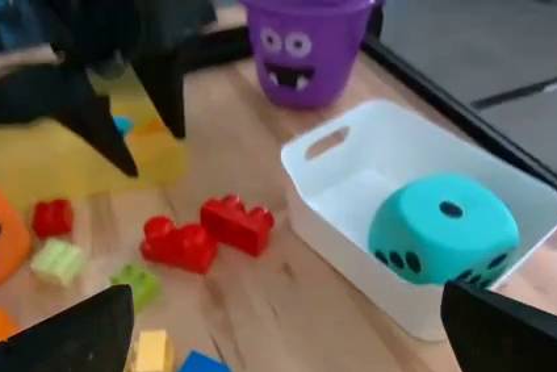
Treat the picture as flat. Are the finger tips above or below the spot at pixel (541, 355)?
above
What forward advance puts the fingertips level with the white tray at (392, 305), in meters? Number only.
0.198
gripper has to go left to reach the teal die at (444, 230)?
no
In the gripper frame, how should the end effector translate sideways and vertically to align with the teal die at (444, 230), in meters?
0.117 to the right and 0.046 down
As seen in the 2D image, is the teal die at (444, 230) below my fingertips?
no
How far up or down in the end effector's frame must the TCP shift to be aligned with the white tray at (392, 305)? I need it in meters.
0.115 down
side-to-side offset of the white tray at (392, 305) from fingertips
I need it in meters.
0.093 to the right
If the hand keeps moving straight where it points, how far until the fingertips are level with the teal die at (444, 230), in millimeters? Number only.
180
